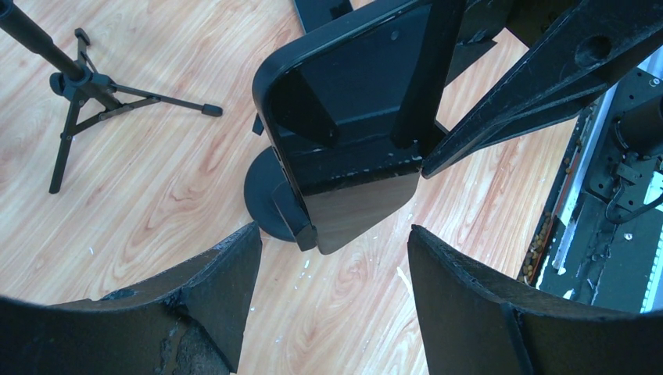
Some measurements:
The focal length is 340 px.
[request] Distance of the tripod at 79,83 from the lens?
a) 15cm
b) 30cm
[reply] b
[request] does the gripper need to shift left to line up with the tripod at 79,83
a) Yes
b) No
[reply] a
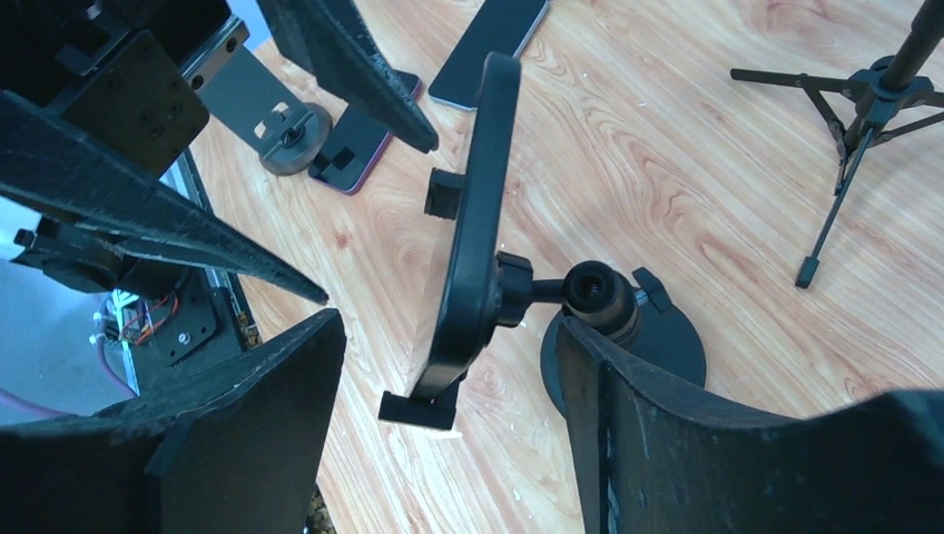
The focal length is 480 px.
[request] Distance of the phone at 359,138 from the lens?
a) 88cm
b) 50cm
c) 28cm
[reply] b
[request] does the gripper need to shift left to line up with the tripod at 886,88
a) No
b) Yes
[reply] a
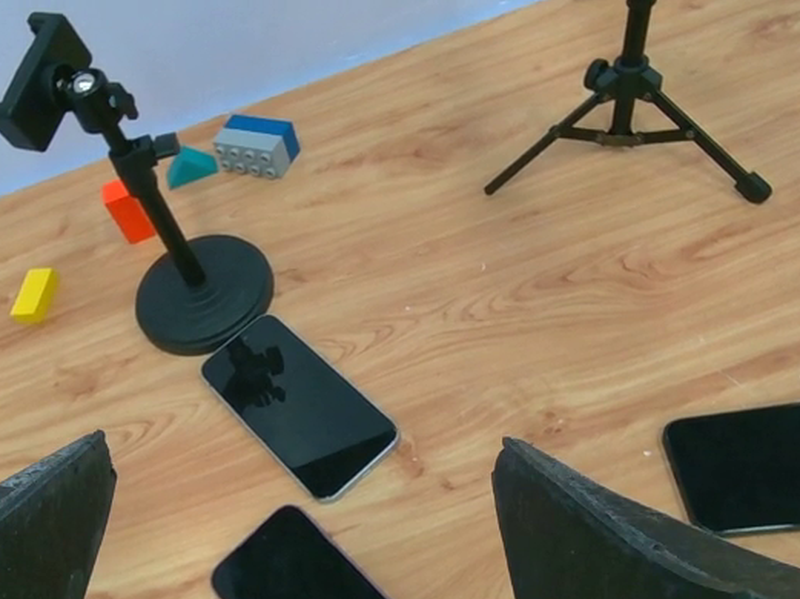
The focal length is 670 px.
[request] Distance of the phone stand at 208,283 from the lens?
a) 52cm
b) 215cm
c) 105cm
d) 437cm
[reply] a
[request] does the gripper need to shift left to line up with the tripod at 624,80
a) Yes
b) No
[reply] b
